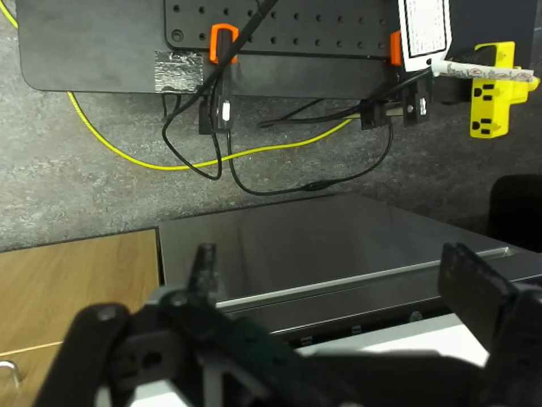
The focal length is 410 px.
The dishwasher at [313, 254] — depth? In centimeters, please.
Around 77.6 cm.
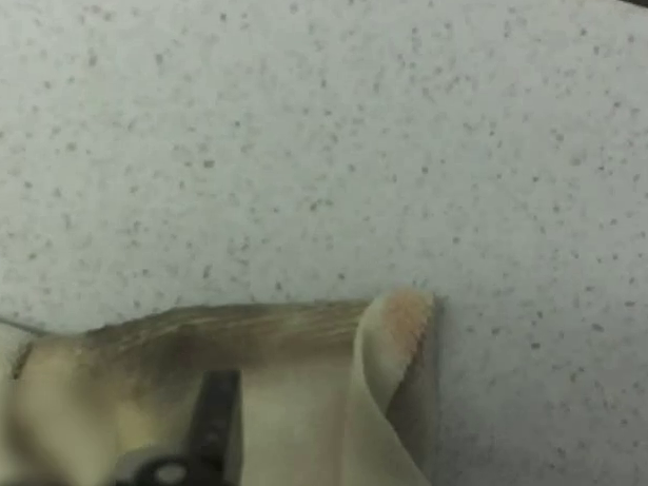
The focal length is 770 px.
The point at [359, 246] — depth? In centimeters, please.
Around 22.4 cm.
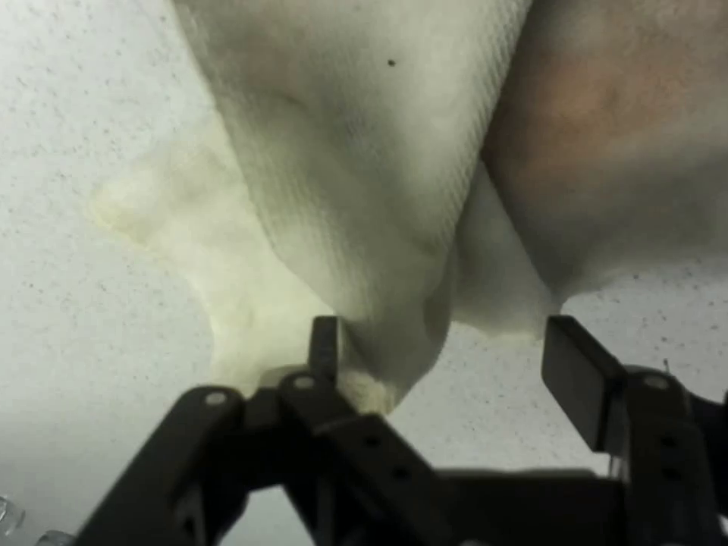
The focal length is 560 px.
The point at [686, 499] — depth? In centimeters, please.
Around 8.3 cm.
